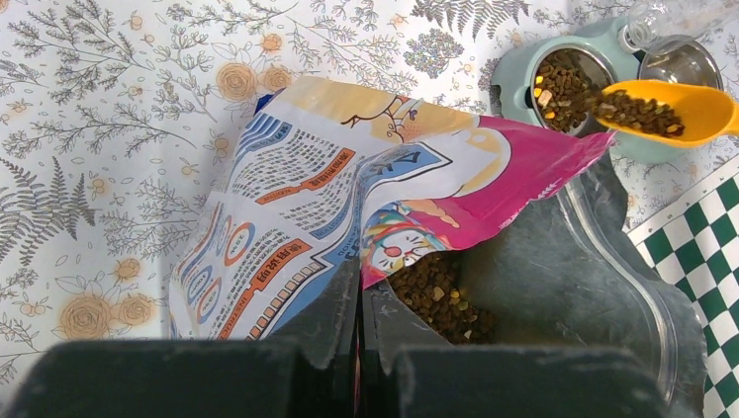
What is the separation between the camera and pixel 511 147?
178 millimetres

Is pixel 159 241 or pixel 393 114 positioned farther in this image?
pixel 159 241

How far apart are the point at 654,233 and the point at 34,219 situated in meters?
0.698

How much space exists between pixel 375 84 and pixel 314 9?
103 mm

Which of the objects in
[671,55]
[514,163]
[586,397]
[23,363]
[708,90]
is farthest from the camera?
[671,55]

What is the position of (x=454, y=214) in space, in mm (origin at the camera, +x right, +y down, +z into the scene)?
(31, 2, 154)

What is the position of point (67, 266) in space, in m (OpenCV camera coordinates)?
(-0.274, 0.052, 0.379)

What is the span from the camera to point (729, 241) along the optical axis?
58.8 cm

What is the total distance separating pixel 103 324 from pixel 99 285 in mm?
36

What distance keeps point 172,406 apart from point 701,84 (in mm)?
691

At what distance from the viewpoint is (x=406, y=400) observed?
0.105 ft

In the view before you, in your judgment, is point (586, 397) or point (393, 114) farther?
point (393, 114)

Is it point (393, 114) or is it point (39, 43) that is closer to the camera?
point (393, 114)

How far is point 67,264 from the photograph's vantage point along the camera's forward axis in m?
0.379

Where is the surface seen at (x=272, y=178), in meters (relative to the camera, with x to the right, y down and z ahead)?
(-0.050, -0.016, 0.221)

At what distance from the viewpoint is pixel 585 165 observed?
163mm

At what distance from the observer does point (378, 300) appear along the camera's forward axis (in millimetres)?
104

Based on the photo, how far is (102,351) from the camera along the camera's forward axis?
3.3 centimetres

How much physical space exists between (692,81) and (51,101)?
722 mm

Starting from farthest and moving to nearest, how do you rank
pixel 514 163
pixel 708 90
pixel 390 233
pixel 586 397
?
1. pixel 708 90
2. pixel 514 163
3. pixel 390 233
4. pixel 586 397

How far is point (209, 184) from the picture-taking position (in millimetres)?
418

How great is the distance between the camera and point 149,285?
1.298ft

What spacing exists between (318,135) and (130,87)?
27.8 centimetres
